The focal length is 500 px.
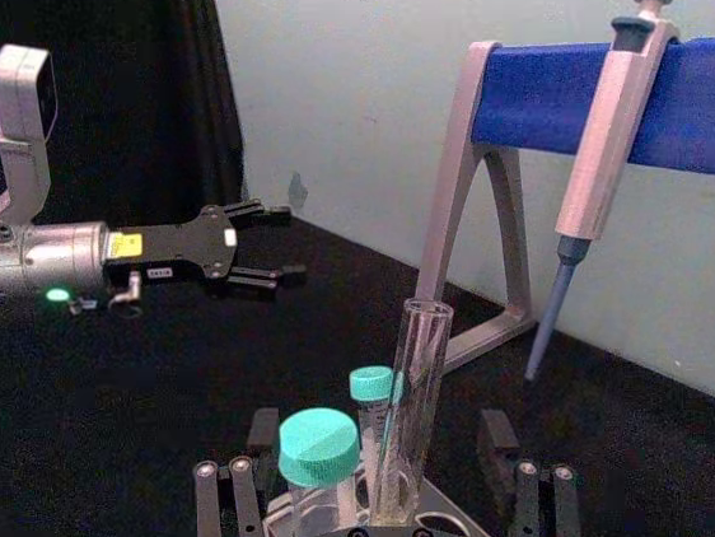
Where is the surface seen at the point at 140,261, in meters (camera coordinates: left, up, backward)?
(0.162, 0.005, -0.372)

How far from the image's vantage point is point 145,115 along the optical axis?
0.906 m

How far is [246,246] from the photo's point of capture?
776 millimetres

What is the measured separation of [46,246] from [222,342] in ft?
0.653

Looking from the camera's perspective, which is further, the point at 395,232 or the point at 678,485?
the point at 395,232

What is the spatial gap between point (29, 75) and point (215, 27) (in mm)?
730

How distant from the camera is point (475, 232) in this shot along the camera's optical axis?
57.4cm

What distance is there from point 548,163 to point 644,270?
0.422 ft

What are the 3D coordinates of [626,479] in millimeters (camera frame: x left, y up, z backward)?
(-178, -140, -330)

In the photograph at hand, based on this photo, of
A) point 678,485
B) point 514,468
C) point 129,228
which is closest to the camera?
point 514,468

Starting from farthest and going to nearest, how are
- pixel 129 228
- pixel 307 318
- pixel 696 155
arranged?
1. pixel 307 318
2. pixel 129 228
3. pixel 696 155

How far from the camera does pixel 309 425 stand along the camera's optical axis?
0.216m

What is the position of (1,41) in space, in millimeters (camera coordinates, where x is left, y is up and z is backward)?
(541, 346, -754)

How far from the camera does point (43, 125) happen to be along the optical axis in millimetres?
290

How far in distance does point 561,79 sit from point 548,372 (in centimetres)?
24.8

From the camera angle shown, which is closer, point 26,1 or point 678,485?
point 678,485

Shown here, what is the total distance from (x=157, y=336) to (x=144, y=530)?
0.825ft

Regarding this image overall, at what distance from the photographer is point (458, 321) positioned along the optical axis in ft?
1.746

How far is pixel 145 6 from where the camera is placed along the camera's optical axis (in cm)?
86.2

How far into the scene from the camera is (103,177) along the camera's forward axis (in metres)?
0.888

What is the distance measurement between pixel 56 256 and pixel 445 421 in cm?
31.4

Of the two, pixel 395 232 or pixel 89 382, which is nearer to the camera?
pixel 89 382

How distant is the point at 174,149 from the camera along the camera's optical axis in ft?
3.142
